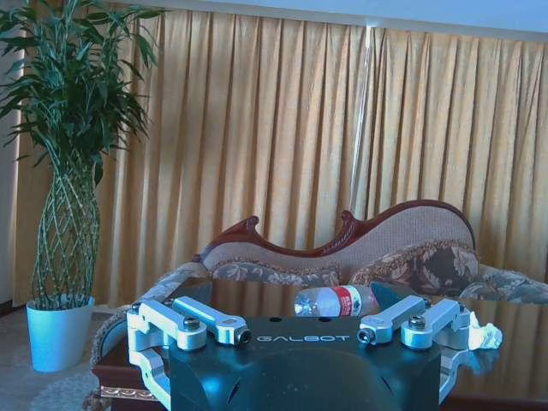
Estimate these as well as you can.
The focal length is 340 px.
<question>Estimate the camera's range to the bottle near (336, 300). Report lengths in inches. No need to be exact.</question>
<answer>24</answer>
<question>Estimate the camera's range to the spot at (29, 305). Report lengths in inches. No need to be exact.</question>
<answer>68</answer>
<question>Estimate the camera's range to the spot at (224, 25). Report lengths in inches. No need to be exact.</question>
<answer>98</answer>
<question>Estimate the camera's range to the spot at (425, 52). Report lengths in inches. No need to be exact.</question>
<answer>100</answer>
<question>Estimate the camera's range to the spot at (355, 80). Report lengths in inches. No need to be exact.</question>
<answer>99</answer>
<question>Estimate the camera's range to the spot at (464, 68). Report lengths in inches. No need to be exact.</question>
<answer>101</answer>
